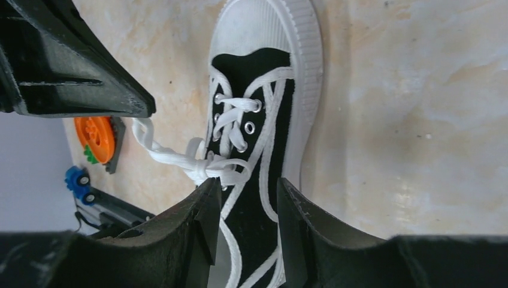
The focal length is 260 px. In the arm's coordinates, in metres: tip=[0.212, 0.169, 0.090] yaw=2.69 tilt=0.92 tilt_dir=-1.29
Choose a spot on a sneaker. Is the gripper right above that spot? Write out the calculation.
Sneaker: at (265, 48)
Going straight down, the gripper lands at: (287, 165)
Offset right in the picture: about -0.014 m
Offset up in the picture: about 0.077 m
Picture right, in the arm's axes = (cos(yaw), sin(yaw)) = (cos(2.69), sin(2.69)) = (-0.900, 0.436)
Picture up, in the arm's axes = (-sin(yaw), cos(yaw)) = (-0.436, -0.900)
Move = offset right * picture right + offset up * picture up = -0.014 * (-0.900, 0.436) + 0.077 * (-0.436, -0.900) = (-0.021, -0.075) m
New position = tip + move = (0.212, 0.169) + (-0.021, -0.075) = (0.191, 0.094) m
Distance to move = sqrt((-0.021)^2 + (-0.075)^2) = 0.078 m
Lined up (within 0.02 m)? 0.078 >= 0.02, so no
